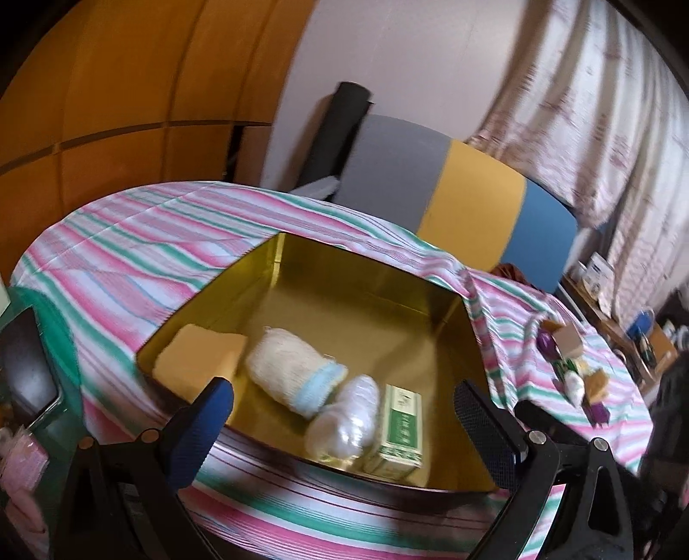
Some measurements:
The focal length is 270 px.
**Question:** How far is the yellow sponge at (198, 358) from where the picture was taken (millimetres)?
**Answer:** I'd say 174 mm.

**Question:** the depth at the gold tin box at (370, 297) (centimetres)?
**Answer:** The depth is 37.2 cm.

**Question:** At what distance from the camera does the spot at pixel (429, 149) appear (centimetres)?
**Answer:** Estimated at 90.7 cm.

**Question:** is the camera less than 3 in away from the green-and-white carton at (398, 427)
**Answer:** Nope.

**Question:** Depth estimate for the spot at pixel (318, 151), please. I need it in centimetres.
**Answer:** That's 105.0 cm.

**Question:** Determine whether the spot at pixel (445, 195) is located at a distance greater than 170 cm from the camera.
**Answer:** Nope.

